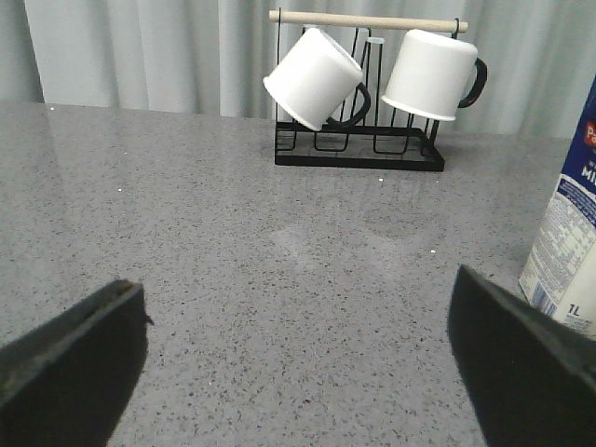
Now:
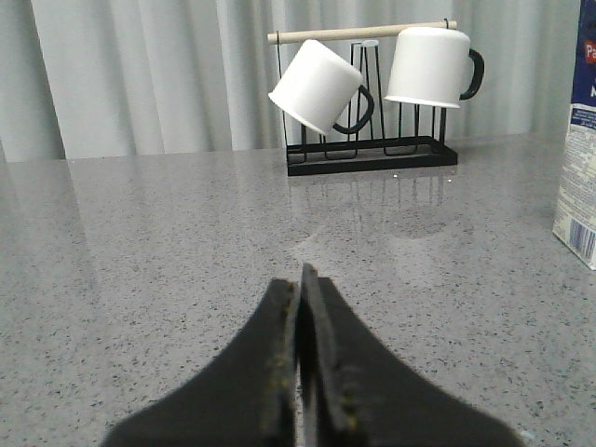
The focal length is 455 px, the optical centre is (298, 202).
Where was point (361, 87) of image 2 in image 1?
[360, 84]
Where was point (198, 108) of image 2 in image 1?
[188, 66]
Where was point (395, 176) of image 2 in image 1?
[380, 180]
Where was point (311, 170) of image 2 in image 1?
[298, 161]
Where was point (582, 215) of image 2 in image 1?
[548, 284]
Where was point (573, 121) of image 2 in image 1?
[559, 190]
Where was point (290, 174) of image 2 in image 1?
[276, 162]
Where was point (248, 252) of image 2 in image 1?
[226, 270]
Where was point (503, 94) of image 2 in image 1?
[501, 92]
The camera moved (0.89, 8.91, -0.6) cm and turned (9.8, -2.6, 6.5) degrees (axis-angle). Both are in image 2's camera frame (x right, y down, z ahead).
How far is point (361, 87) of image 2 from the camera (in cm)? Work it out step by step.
In image 1: (360, 84)
Lens distortion: small
Without the rotation = (360, 84) rotated by (-9.8, 2.6, -6.5) degrees = (370, 156)
Disparity in y = 156 - 87 = 69 px
Pixels from centre = 156 - 202 = -46 px
Depth = (focal length * move down - pixels from centre * move ahead) / disparity = (455 * 8.91 - (-46) * (-0.6)) / 69 = (4054.05 - 27.6) / 69 = 4026.45 / 69 = 58.4 cm
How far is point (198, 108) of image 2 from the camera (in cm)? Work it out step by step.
In image 1: (188, 66)
Lens distortion: small
Without the rotation = (188, 66) rotated by (-9.8, 2.6, -6.5) degrees = (203, 160)
Disparity in y = 160 - 108 = 52 px
Pixels from centre = 160 - 202 = -42 px
Depth = (focal length * move down - pixels from centre * move ahead) / disparity = (455 * 8.91 - (-42) * (-0.6)) / 52 = (4054.05 - 25.2) / 52 = 4028.85 / 52 = 77.5 cm
